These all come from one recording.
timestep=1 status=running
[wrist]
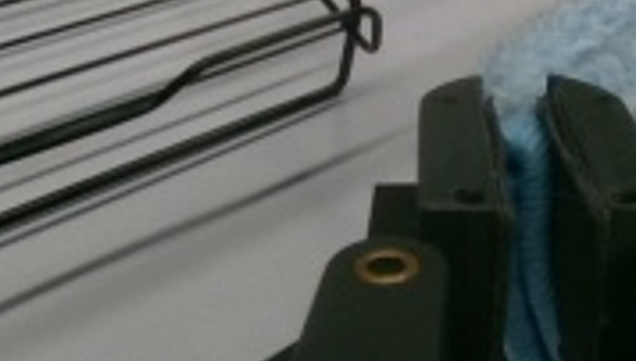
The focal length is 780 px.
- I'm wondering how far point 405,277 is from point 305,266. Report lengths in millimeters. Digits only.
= 168
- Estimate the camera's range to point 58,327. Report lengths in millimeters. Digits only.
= 222
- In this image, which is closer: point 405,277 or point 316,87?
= point 405,277
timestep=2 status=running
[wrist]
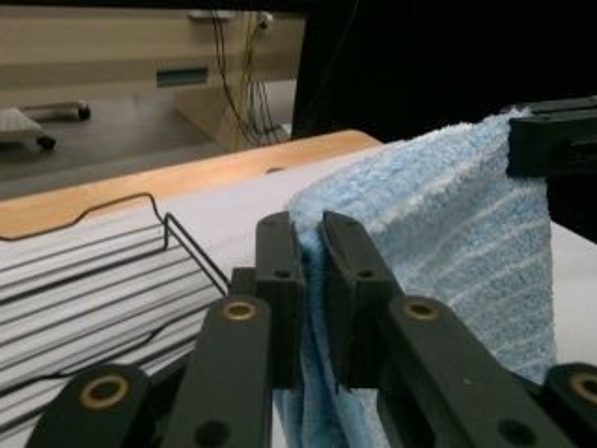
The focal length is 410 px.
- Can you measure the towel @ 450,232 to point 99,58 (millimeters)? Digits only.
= 1416
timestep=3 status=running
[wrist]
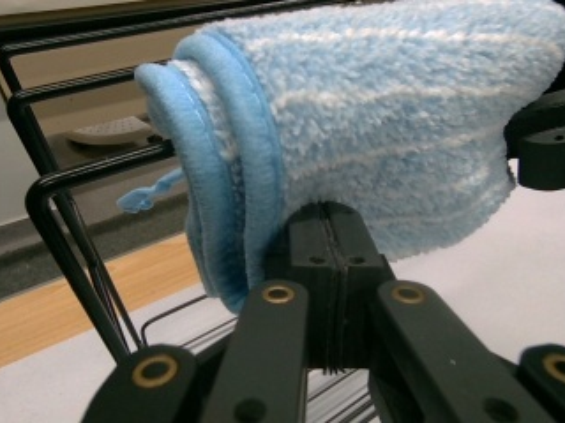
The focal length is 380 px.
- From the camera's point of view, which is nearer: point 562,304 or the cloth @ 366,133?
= cloth @ 366,133
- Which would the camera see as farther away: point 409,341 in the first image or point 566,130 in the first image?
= point 566,130 in the first image
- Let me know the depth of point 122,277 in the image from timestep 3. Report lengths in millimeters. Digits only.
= 418
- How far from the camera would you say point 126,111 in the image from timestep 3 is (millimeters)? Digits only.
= 1288
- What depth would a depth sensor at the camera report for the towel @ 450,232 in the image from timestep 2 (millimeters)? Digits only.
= 153
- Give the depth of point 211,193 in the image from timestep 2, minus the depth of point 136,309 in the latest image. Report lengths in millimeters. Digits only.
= 93
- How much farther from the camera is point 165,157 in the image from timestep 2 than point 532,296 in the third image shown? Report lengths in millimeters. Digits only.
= 1316
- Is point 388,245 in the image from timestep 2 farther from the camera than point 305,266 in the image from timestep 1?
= no
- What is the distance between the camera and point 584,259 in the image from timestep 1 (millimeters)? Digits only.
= 78
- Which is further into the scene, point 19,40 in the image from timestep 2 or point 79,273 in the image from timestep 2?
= point 19,40 in the image from timestep 2
